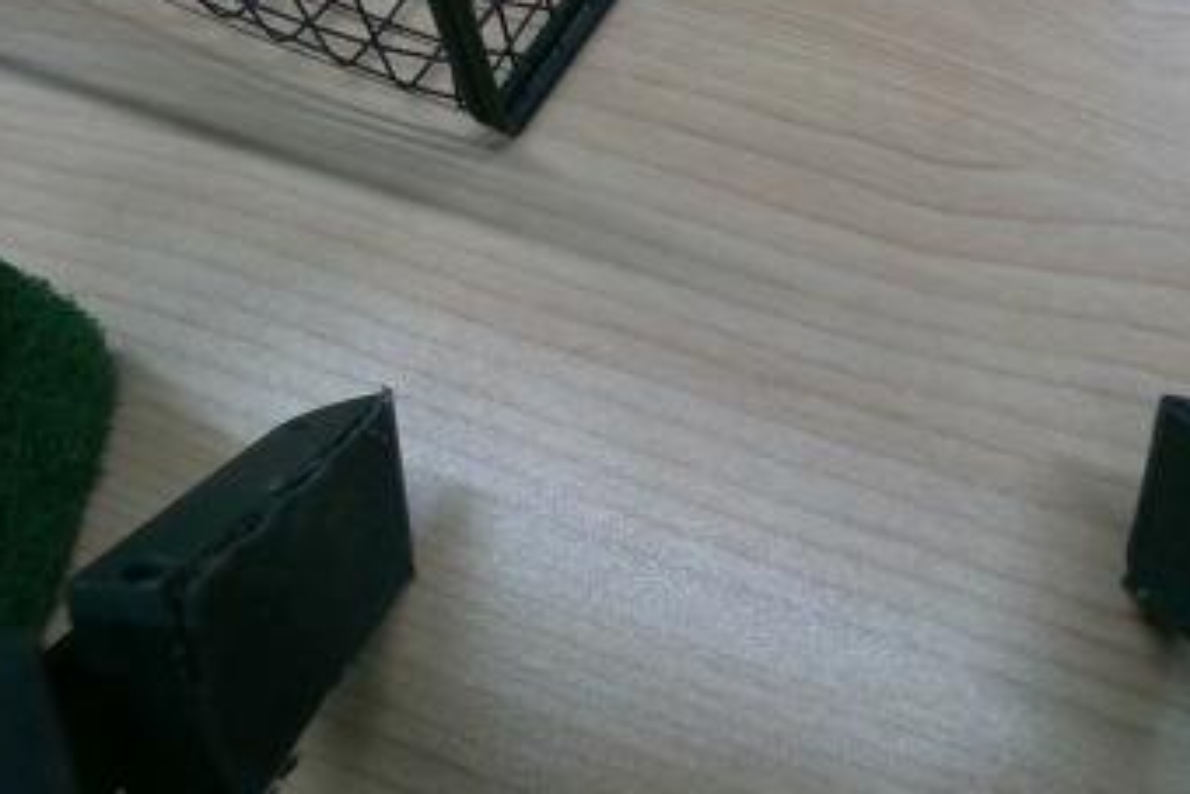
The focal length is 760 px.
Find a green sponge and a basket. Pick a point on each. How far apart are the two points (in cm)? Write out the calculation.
Green sponge: at (36, 362), depth ≈ 9.2 cm
Basket: at (460, 26), depth ≈ 10.6 cm
Difference across the image ≈ 6.7 cm
Depth difference = 10.6 - 9.2 = 1.4 cm
Distance = √(difference across the image² + depth difference²) = √(6.7² + 1.4²) = 6.8 cm
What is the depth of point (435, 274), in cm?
11.7
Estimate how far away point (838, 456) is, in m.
0.103
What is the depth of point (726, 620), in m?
0.094
